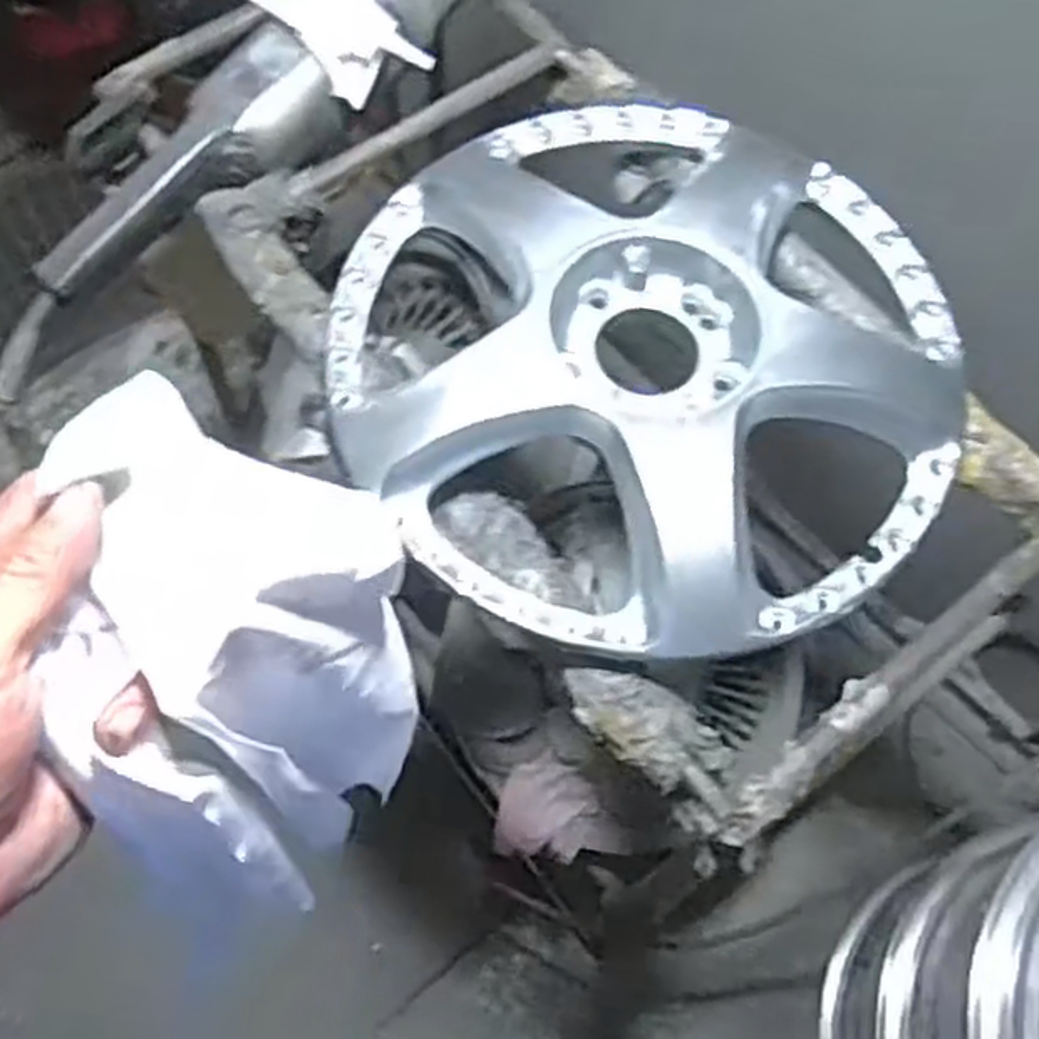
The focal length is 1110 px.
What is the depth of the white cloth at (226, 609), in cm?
41.0
